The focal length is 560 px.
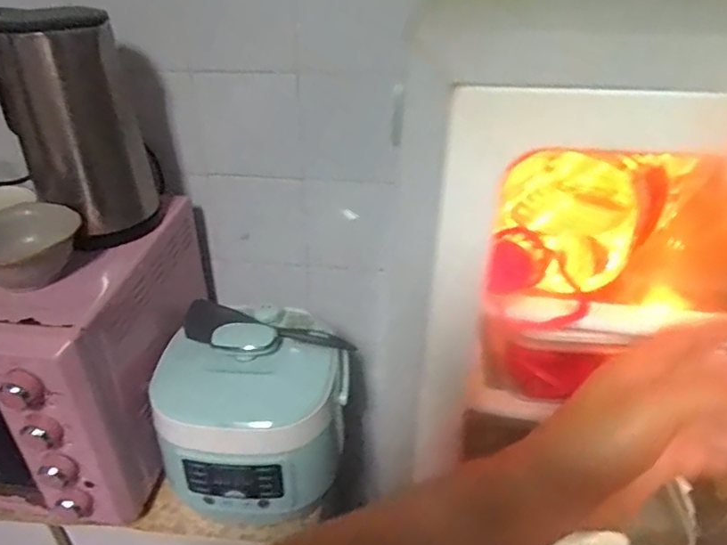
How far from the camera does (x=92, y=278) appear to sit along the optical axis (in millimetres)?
643

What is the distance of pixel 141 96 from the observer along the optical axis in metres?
0.78

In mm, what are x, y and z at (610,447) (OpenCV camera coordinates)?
(109, 78, 255)

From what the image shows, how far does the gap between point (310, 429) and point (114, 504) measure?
27.7 cm

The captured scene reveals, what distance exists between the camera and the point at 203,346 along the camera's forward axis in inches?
27.10

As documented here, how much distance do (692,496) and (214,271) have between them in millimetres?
703

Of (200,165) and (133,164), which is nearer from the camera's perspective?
(133,164)

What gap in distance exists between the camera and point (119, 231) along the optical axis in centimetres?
68.6

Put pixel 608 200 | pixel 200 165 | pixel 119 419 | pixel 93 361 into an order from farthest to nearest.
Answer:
pixel 200 165 → pixel 119 419 → pixel 93 361 → pixel 608 200

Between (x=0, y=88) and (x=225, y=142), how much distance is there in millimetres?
288

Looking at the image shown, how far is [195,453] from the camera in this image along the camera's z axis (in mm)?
631

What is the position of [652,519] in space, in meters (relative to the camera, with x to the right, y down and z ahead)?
(0.299, 0.258, 0.598)

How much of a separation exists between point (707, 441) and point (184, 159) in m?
0.73

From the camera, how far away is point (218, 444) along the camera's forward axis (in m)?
0.63

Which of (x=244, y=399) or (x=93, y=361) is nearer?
(x=93, y=361)

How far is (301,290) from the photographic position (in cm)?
93.8

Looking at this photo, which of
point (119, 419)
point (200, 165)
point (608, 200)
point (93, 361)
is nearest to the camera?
point (608, 200)

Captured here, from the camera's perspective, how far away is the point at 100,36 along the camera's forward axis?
623mm

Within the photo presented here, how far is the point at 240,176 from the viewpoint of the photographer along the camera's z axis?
85.0 centimetres

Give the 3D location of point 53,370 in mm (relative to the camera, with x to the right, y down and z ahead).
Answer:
(-317, 99, 553)

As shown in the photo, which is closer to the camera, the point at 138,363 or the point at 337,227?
the point at 138,363

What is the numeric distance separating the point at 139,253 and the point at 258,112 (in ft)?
0.90

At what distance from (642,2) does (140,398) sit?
64.9 centimetres
